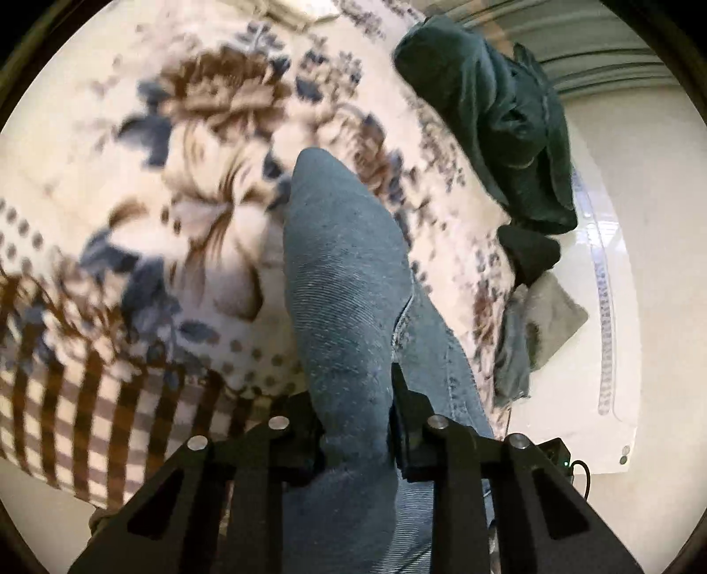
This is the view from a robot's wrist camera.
Between the point at (237,424) and the point at (420,403), the one that comes first in depth is the point at (420,403).
From the viewpoint, the point at (464,127) is farther than the point at (152,231) by approximately 34.1 centimetres.
Between the point at (219,424) and the point at (155,330), the object deeper in the scene is the point at (219,424).
The point at (204,361) appears at a camera distance of 17.6 centimetres.
A string stretched from the point at (464,127) to the point at (155,330) would measure 66.0 centimetres.
